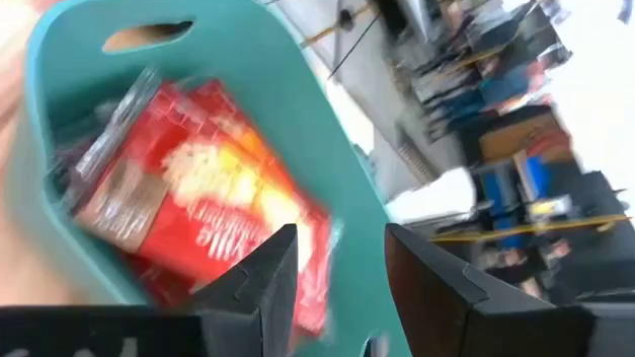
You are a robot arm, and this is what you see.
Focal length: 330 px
Is pixel <405, 109> more distant from the camera than 800 cm? No
How far away from the viewer does pixel <249, 154> sit, in centimetres? Answer in a sentence. In camera coordinates, pixel <249, 154> has a depth of 22 cm.
Kindly provide the distance between pixel <502, 183> and pixel <249, 154>. Measure in centimetres. Answer in a sentence. The distance separating pixel <502, 183> and pixel <249, 154> is roughly 418 cm.
Which is farther away in this picture, pixel <59, 115> or pixel <490, 60>? Answer in a sentence. When pixel <59, 115> and pixel <490, 60> are compared by camera distance, the farther is pixel <490, 60>.
Report the depth value at pixel <416, 110>. Measure in centimetres. Answer in a sentence. In camera coordinates, pixel <416, 110> has a depth of 437 cm.
Next, the distance between pixel <59, 115> and pixel <478, 137>. Measure in centimetres. Answer in a sentence. The straight-line distance between pixel <59, 115> and pixel <478, 137> is 460 cm.
Depth to pixel <502, 183>, please. Measure in centimetres. Answer in a sentence. The scene depth at pixel <502, 183> is 378 cm.
Depth to pixel <478, 137>, please. Measure in centimetres. Answer in a sentence. From the viewpoint of this photo, pixel <478, 137> is 418 cm away.
